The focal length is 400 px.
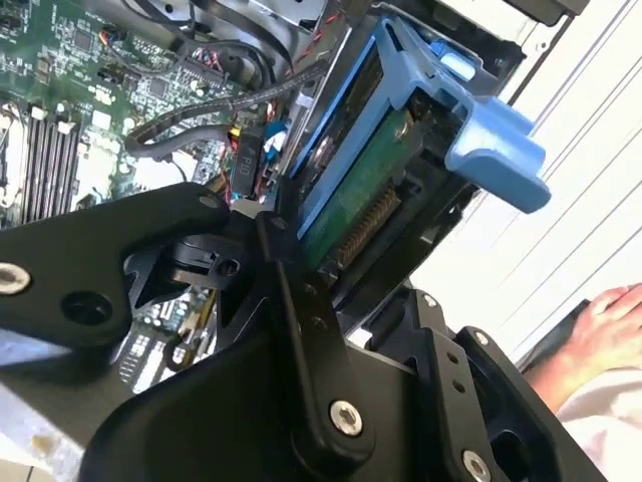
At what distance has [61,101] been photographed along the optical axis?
31.5 cm

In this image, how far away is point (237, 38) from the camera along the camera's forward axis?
0.294m

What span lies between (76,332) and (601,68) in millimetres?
386

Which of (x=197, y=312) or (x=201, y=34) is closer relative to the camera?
(x=201, y=34)

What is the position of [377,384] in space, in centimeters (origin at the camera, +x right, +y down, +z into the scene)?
(1.3, 3.1, 8.6)

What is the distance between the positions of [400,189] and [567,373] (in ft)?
1.621

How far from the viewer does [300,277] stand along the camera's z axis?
0.310ft

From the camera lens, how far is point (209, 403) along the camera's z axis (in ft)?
0.207

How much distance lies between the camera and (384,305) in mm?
132

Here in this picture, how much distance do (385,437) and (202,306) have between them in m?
0.361

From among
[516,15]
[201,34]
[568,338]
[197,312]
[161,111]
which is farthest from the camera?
[568,338]

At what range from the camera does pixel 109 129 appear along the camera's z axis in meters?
0.325

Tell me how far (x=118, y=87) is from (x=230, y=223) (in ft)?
0.862

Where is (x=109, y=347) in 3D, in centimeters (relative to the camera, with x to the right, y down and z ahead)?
(-3.4, 1.8, 6.4)

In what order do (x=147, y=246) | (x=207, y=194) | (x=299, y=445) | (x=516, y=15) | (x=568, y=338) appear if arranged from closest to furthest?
(x=299, y=445) → (x=147, y=246) → (x=207, y=194) → (x=516, y=15) → (x=568, y=338)

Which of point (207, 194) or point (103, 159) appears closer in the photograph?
point (207, 194)

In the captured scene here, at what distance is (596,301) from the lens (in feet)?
1.412

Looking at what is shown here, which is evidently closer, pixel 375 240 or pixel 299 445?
pixel 299 445

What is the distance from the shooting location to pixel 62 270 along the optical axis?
0.068m

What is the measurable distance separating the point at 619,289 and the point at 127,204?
498mm

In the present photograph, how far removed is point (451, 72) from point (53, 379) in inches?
6.77

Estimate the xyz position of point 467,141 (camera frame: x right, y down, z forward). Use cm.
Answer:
(3.4, -2.2, 9.0)

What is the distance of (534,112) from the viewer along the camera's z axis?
32.7cm
